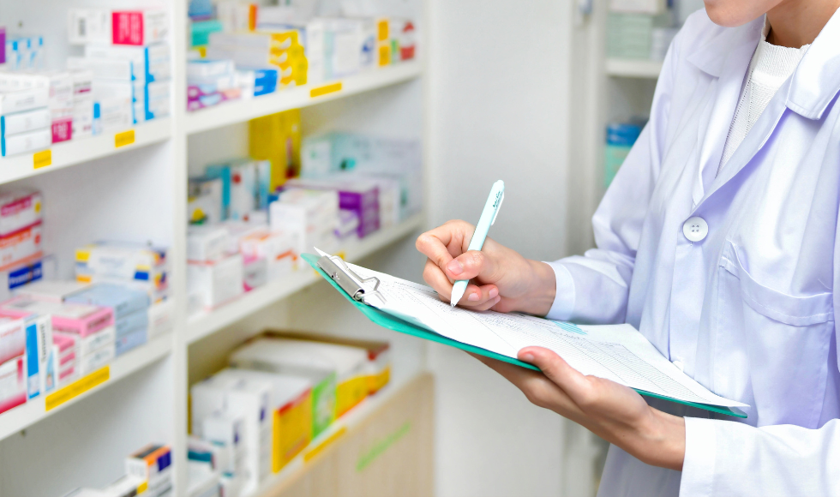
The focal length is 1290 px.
Query: I'm curious how long the printed form at (543, 332) is.
a) 21 inches
b) 38 inches
c) 7 inches
d) 12 inches
Result: d
Query: How long is the teal clipboard at (463, 346) at its longest point?
a) 12 inches
b) 22 inches
Result: a
Query: What's the z-distance of the teal clipboard at (463, 346) from the camera?
a) 35 inches
b) 55 inches
c) 88 inches
d) 139 inches
Result: a
